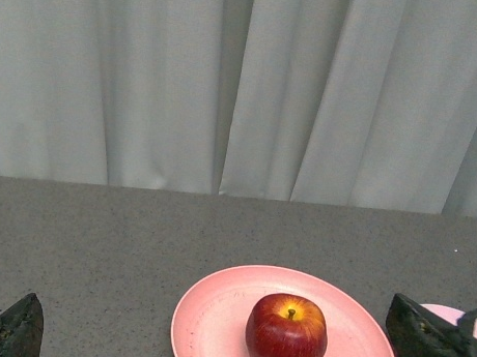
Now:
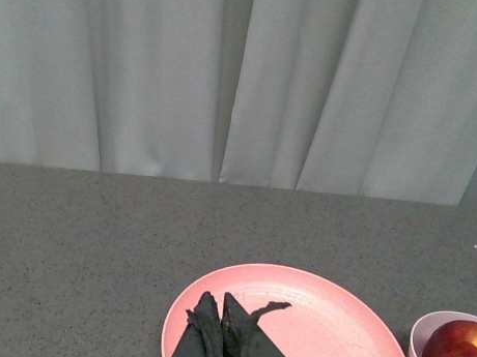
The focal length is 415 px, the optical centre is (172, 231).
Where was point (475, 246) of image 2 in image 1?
[455, 250]
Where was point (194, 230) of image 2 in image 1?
[196, 237]
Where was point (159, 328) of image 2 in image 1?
[167, 323]
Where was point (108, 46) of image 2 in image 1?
[116, 70]
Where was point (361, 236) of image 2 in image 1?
[351, 242]
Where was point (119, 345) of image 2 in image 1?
[132, 338]
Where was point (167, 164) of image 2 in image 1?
[170, 177]
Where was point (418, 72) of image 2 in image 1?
[398, 93]
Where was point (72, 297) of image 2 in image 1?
[87, 297]
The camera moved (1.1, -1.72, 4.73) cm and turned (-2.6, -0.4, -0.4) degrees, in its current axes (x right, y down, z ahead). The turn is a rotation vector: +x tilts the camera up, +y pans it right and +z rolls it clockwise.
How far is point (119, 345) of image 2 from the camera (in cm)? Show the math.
Match in image 1: (132, 338)
Lens distortion: small
Without the rotation = (132, 338) rotated by (2.6, 0.4, 0.4) degrees = (135, 318)
Parallax in y = 318 − 345 = -27 px
Pixels from centre = 318 − 231 = 87 px
Depth = (focal length × move down − pixels from centre × move ahead) ÷ parallax = (415 × (-1.72) − 87 × 4.73) ÷ (-27) = (-713.8 − 411.51) ÷ (-27) = -1125.31 ÷ (-27) = 41.7 cm
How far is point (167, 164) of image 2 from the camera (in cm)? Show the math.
Match in image 1: (170, 177)
Lens distortion: small
Without the rotation = (170, 177) rotated by (2.6, 0.4, 0.4) degrees = (173, 158)
Parallax in x = 173 − 167 = 6 px, too small to triangulate
Depth ≈ 68.2 cm
